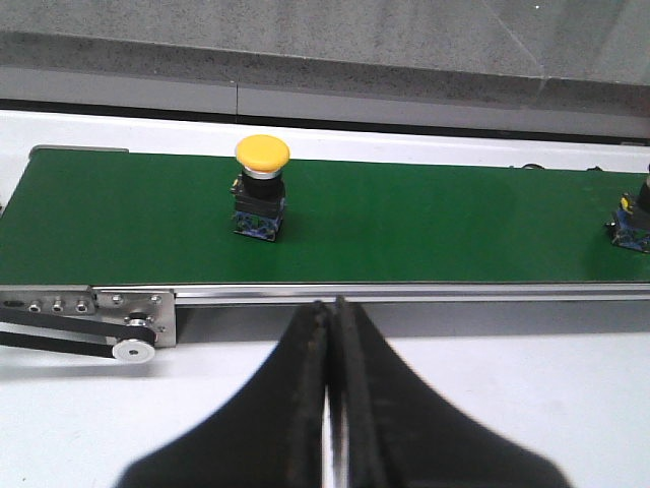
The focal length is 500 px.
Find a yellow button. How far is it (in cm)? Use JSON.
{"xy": [262, 153], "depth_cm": 33.9}
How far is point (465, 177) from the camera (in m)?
0.480
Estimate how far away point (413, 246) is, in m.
0.402
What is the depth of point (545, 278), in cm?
39.6
